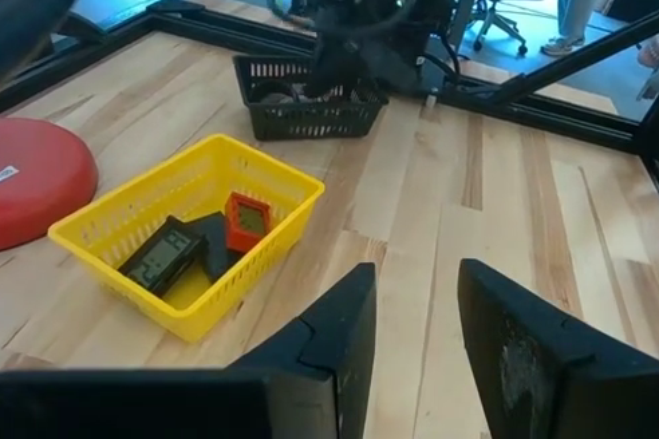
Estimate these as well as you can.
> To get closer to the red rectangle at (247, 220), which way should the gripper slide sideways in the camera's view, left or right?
Left.
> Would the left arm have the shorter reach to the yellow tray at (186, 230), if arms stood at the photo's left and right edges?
Yes.
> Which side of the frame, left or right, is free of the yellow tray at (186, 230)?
Right.
